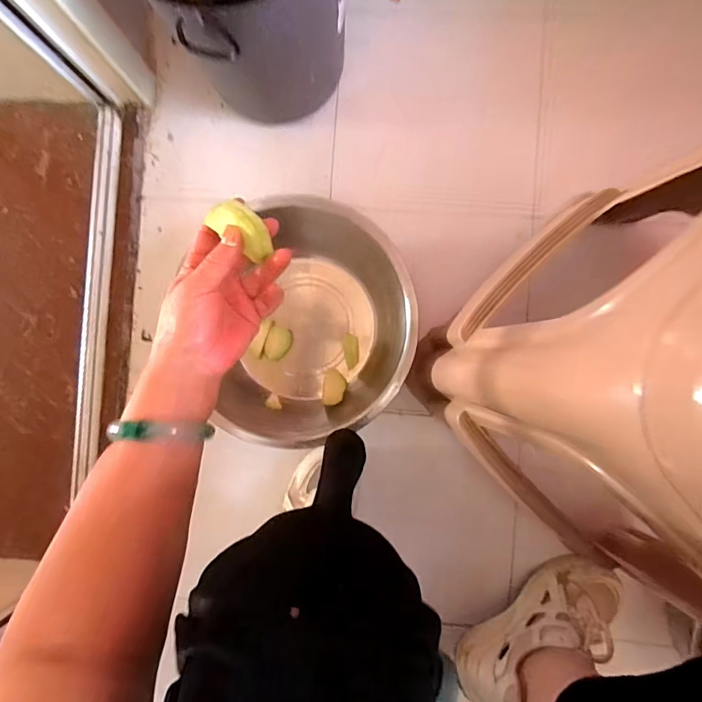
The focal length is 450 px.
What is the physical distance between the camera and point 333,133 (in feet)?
2.21

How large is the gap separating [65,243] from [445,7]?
0.68m

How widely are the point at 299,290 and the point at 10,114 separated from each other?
0.52 m

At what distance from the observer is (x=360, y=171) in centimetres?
65.8

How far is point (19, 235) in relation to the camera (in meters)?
0.68

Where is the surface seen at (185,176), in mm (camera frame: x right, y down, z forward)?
(-258, -273, 697)

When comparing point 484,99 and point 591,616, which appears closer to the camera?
point 591,616

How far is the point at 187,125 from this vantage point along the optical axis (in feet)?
2.28

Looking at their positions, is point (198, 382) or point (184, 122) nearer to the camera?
point (198, 382)

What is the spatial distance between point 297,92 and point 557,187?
0.39 m

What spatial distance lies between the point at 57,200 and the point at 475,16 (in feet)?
2.29

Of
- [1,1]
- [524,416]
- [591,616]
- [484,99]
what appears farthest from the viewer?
[484,99]

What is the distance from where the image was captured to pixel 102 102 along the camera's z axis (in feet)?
2.21

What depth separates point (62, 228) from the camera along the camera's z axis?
2.245ft

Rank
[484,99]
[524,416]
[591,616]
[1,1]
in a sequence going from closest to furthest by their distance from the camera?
[524,416], [1,1], [591,616], [484,99]

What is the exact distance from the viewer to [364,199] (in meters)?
0.65

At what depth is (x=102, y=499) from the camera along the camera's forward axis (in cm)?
29.6

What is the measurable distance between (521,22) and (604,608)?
0.85m

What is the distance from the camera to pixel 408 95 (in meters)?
0.65

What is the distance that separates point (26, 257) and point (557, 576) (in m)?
0.90

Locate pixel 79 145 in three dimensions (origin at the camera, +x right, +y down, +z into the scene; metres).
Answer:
(-0.415, -0.315, 0.682)

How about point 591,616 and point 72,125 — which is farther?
point 72,125

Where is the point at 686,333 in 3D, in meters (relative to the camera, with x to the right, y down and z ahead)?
(0.153, -0.008, 0.203)
